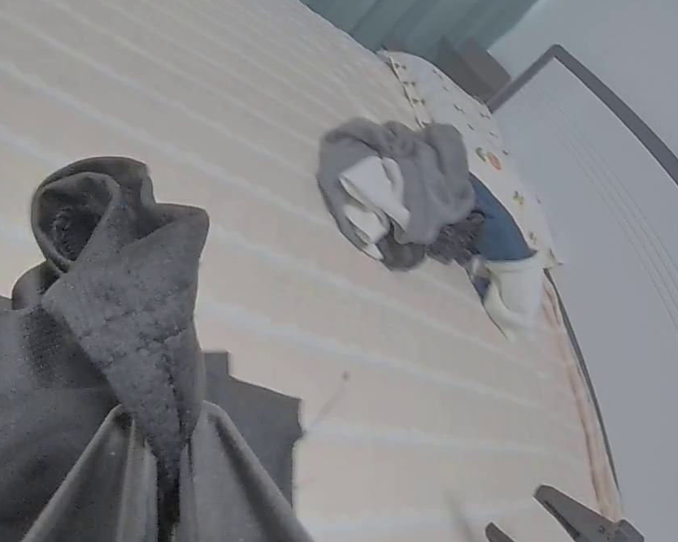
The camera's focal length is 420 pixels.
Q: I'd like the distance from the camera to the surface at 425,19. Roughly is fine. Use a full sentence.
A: The surface at 425,19 appears at a camera distance of 156 cm.
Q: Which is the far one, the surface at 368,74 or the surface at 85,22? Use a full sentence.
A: Given the surface at 368,74 and the surface at 85,22, the farther one from the lens is the surface at 368,74.
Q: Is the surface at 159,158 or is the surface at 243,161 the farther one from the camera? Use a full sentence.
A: Of the surface at 159,158 and the surface at 243,161, the one sitting further away is the surface at 243,161.
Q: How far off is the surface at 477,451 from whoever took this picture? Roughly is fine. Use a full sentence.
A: From the viewpoint of this photo, the surface at 477,451 is 52 cm away.
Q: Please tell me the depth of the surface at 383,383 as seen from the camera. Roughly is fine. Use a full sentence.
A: The distance between the lens and the surface at 383,383 is 44 cm.
